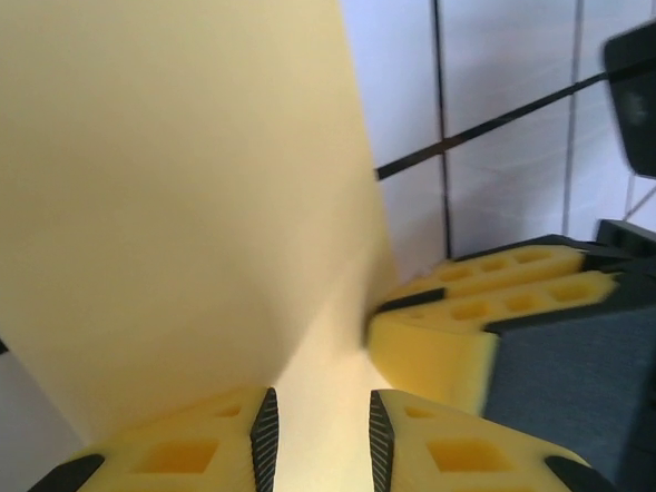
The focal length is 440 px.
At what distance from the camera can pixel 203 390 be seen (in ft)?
0.329

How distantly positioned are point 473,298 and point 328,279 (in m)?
0.039

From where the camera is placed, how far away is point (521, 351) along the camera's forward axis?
9.8 centimetres

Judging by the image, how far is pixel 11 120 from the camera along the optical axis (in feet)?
0.217

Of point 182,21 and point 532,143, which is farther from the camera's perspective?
point 532,143

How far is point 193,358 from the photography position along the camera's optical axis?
97mm

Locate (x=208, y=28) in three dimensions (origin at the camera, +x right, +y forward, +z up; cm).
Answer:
(-2.3, 8.4, 4.2)

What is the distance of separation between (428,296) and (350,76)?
66mm

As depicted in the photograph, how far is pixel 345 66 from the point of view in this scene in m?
0.108

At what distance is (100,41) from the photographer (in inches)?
2.84

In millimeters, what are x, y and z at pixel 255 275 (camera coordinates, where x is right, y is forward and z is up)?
(-17, 103, -7)

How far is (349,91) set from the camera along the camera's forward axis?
11.1cm

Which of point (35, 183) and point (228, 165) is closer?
point (35, 183)

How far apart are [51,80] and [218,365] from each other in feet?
0.217

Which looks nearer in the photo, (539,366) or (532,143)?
(539,366)

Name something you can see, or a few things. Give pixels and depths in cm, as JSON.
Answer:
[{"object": "paper", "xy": [164, 202], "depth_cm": 8.5}]

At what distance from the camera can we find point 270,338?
0.110 meters

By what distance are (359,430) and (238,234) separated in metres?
0.084
